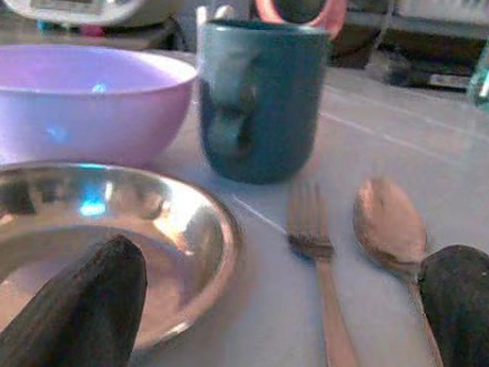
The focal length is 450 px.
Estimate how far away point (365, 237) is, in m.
0.235
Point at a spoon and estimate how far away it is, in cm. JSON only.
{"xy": [389, 228], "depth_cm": 23.5}
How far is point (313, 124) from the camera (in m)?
0.284
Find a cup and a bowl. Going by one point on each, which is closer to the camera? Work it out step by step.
Cup: at (262, 70), depth ≈ 24.1 cm
Bowl: at (57, 103), depth ≈ 21.0 cm
Depths: 21.0 < 24.1
Answer: bowl
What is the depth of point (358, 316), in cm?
19.4
